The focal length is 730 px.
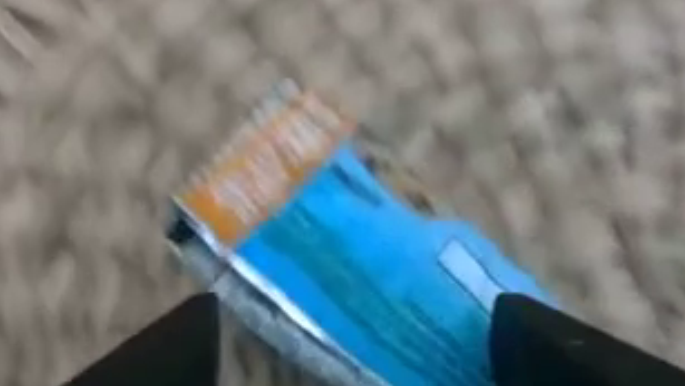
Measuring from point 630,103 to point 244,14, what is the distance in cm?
7.9

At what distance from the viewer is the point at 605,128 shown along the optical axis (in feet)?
0.48

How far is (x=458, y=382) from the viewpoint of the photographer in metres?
0.11

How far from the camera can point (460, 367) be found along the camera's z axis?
109 millimetres

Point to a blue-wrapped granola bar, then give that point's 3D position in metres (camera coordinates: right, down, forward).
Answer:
(387, 317), at (0.006, 0.019, 0.109)

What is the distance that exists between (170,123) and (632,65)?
9.3 centimetres

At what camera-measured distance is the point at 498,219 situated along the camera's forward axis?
141 millimetres

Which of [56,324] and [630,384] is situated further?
[56,324]

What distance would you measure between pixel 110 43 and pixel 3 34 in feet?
0.07

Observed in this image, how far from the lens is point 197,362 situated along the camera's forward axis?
85 mm

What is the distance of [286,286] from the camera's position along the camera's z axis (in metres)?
0.11

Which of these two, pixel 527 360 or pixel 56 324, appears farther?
pixel 56 324

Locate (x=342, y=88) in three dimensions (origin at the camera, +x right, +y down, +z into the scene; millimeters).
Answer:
(0, -21, 143)

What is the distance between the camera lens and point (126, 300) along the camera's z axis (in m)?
0.13

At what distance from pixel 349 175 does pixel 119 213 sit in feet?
0.16

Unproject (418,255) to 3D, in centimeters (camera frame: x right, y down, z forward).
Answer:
(1.1, 1.0, 11.3)

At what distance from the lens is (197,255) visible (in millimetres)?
115

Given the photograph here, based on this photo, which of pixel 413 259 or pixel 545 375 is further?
pixel 413 259
